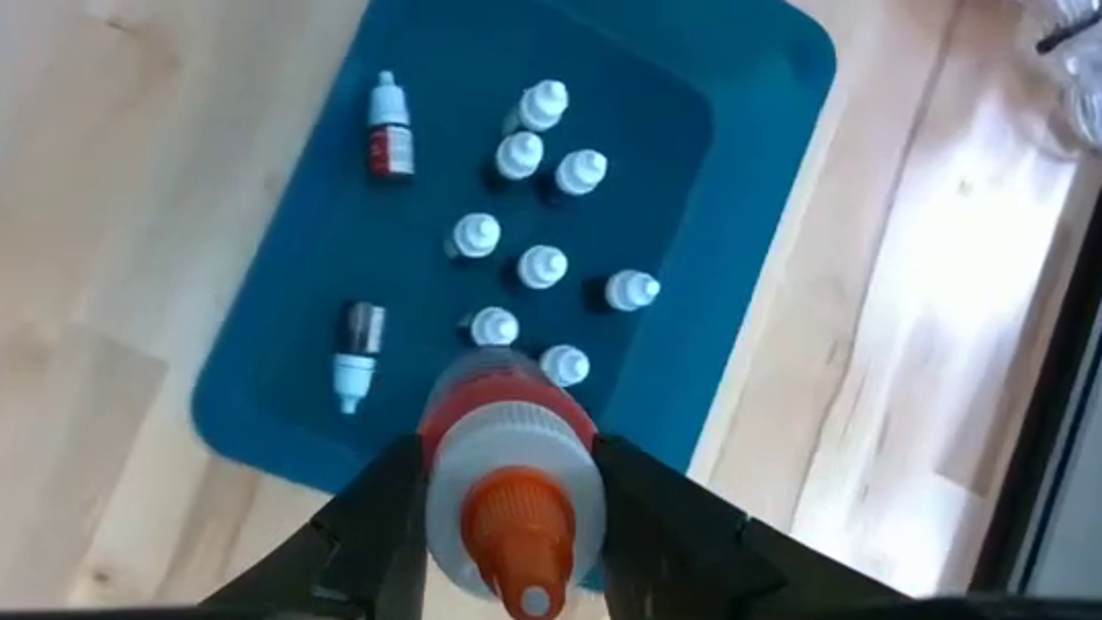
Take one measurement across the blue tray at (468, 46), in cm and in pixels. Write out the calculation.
Actual span ≈ 20.1 cm
Opposite edges: (303, 154), (741, 316)
Apparent span = √((741 − 303)² + (316 − 154)²) = 467 px
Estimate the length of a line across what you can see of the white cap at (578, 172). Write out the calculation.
Actual span ≈ 2.2 cm
Opposite edges: (561, 190), (599, 153)
Apparent span = √((599 − 561)² + (190 − 153)²) = 53 px
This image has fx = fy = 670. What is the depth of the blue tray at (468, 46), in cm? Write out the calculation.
Depth = focal length × actual span ÷ apparent span = 670 × 20.1 ÷ 467 = 28.8 cm
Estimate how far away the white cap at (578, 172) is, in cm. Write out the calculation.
Depth = focal length × actual span ÷ apparent span = 670 × 2.2 ÷ 53 = 27.8 cm
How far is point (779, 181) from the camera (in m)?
0.283
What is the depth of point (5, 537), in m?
0.270
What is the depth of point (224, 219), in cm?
28.8
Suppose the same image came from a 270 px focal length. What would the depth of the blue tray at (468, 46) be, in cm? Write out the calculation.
Depth = focal length × actual span ÷ apparent span = 270 × 20.1 ÷ 467 = 11.6 cm
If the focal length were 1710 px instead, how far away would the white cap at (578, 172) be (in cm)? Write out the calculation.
Depth = focal length × actual span ÷ apparent span = 1710 × 2.2 ÷ 53 = 71.0 cm
